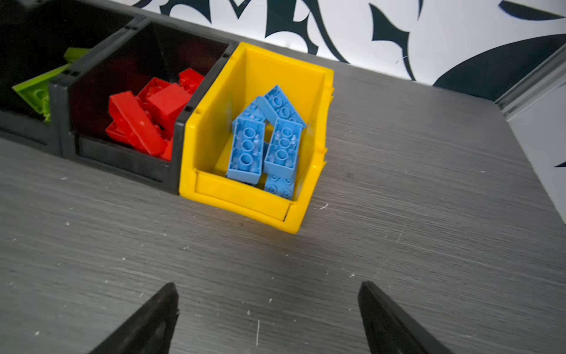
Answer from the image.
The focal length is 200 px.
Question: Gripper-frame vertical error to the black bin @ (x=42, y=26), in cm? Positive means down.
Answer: -13.5

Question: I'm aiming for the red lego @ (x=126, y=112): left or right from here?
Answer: left

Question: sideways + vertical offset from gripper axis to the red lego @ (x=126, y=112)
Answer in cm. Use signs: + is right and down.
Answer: -14.0, -5.4

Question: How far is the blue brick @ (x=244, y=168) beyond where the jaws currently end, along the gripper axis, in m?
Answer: 0.119

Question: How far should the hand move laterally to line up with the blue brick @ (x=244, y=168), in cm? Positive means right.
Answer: -2.4

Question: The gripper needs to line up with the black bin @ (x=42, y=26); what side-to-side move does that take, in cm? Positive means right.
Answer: -27.3

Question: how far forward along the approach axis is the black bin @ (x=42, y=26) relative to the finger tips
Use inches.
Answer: 9.2

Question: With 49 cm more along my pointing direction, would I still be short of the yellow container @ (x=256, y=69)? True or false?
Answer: false

